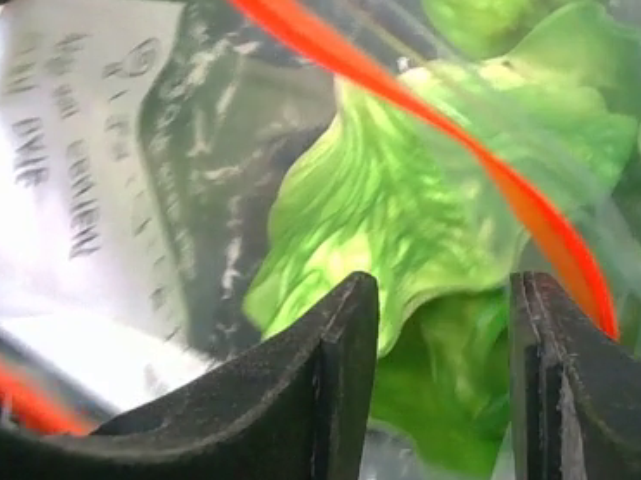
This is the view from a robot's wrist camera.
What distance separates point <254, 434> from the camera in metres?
0.083
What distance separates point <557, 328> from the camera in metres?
0.107
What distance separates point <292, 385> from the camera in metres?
0.097
